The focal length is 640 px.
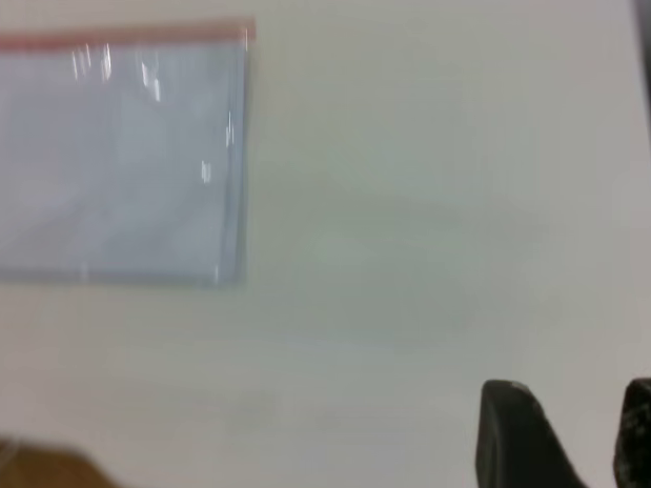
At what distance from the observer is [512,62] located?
60.2cm

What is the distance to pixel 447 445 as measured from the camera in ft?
1.510

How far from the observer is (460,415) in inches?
18.52

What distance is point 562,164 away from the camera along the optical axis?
0.563m

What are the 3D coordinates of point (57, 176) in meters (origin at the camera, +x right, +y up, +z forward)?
(-0.221, 0.056, 0.530)

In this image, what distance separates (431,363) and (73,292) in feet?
0.916

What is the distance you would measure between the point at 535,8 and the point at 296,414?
450 millimetres

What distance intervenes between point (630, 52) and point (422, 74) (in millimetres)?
205

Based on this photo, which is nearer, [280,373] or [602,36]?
[280,373]

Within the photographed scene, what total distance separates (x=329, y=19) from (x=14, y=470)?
45.7 centimetres

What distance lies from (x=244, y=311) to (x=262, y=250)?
52mm

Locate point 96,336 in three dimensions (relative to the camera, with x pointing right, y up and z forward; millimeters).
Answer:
(-171, -69, 479)

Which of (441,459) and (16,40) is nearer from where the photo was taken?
(441,459)

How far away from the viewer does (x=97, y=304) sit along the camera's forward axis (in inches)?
19.25

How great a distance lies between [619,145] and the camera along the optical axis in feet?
1.889

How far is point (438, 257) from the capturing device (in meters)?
0.521

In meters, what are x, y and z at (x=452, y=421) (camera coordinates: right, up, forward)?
(0.093, -0.130, 0.468)

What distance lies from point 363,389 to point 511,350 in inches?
4.70

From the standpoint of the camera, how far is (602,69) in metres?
0.606

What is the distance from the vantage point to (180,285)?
1.633 ft
